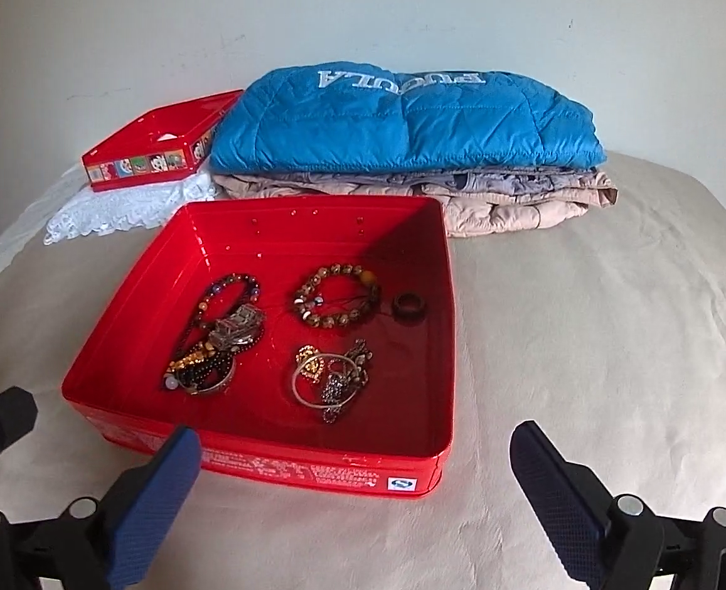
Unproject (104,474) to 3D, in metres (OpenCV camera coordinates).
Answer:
(-0.191, 0.130, 0.215)

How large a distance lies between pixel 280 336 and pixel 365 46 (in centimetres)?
52.2

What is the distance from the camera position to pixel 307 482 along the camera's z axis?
204 millimetres

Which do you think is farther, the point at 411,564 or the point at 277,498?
the point at 277,498

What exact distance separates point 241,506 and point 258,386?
92 millimetres

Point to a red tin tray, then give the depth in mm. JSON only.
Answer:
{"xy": [255, 462], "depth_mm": 190}

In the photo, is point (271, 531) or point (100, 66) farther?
point (100, 66)

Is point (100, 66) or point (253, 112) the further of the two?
point (100, 66)

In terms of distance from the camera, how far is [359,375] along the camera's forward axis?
267mm

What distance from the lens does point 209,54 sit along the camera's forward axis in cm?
57.6

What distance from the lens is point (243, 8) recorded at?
515mm

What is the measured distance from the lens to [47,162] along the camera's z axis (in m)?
0.745

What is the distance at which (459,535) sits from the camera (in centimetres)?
18.8

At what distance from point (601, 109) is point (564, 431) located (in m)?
0.613

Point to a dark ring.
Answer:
[410,307]

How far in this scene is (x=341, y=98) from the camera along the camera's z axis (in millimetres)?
418

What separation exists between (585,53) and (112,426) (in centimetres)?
79.5

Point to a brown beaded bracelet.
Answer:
(337, 296)

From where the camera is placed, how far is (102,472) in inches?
8.51

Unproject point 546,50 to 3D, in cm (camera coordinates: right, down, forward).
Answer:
(30.9, -41.7, 50.4)
